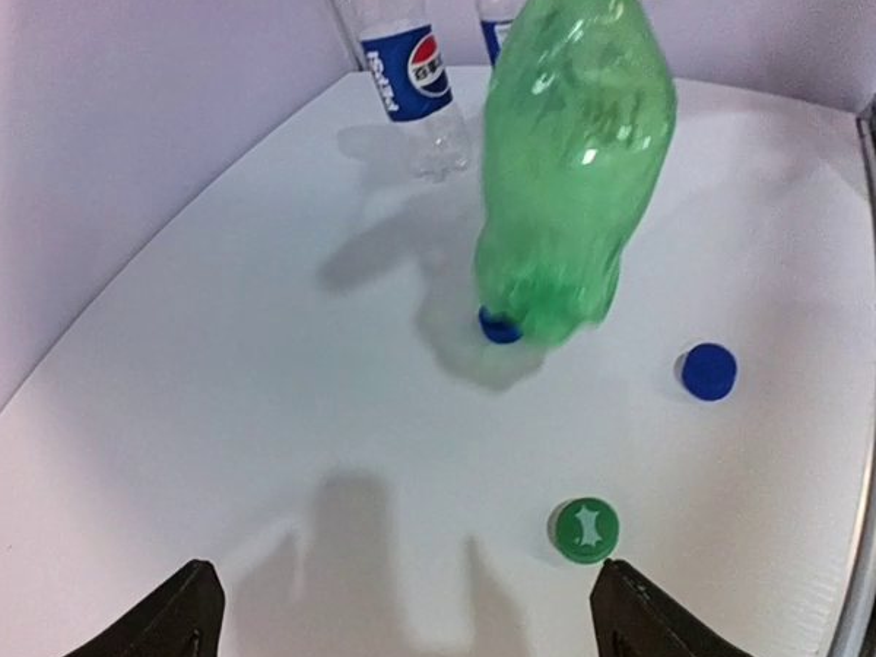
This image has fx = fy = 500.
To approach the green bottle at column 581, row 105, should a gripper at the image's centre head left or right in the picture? right
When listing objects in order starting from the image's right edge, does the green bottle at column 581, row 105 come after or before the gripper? before
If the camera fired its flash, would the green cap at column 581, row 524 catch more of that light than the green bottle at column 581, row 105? no
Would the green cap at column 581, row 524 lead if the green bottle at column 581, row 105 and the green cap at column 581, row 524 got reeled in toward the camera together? no
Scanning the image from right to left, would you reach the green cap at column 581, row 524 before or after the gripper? before
